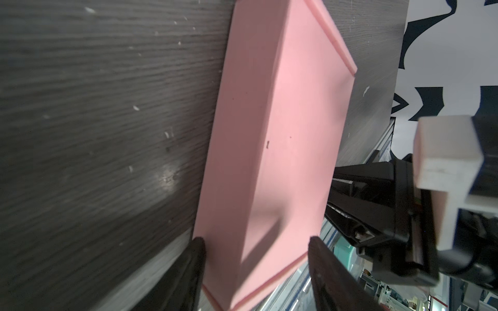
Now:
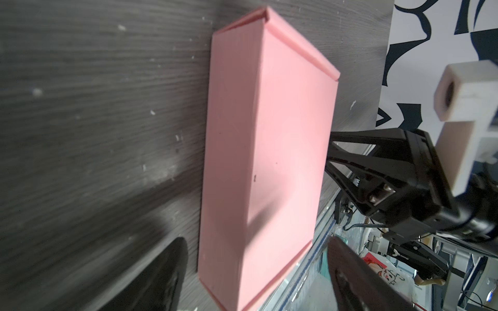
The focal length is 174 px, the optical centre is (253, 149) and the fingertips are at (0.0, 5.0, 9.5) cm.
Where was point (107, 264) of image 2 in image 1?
[97, 273]
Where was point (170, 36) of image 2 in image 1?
[151, 19]
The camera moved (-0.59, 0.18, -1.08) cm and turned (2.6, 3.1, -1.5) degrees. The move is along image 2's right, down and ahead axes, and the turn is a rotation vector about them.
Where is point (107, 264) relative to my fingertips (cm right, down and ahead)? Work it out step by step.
In image 1: (97, 273)
Lens distortion: small
With the camera's turn undone = (97, 273) rotated by (-2.6, -3.1, 1.5) degrees = (69, 288)
Disparity in x = 69 - 107 = -38 px
Pixels from centre = 69 - 253 = -184 px
Depth = (focal length * move right - pixels from centre * move ahead) / disparity = (174 * (-0.59) - (-184) * (-1.08)) / (-38) = (-102.66 - 198.72) / (-38) = -301.38 / (-38) = 7.9 cm
Right of the camera ≈ -6.7 cm
Down from the camera ≈ 4.9 cm
From the fingertips = (right, down, depth) - fingertips = (-6.7, 4.9, 7.9) - (0.0, 5.0, 9.5) = (-6.7, -0.1, -1.6) cm
Is that point where the fingertips would close? no
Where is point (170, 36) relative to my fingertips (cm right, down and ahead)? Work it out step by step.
In image 1: (151, 19)
Lens distortion: small
With the camera's turn undone = (151, 19) rotated by (-2.6, -3.1, 1.5) degrees = (145, 24)
Disparity in x = 145 - 170 = -25 px
Pixels from centre = 145 - 253 = -108 px
Depth = (focal length * move right - pixels from centre * move ahead) / disparity = (174 * (-0.59) - (-108) * (-1.08)) / (-25) = (-102.66 - 116.64) / (-25) = -219.3 / (-25) = 8.8 cm
Right of the camera ≈ -4.2 cm
Down from the camera ≈ -5.4 cm
From the fingertips = (right, down, depth) - fingertips = (-4.2, -5.4, 8.8) - (0.0, 5.0, 9.5) = (-4.2, -10.4, -0.7) cm
Is that point where the fingertips would close? no
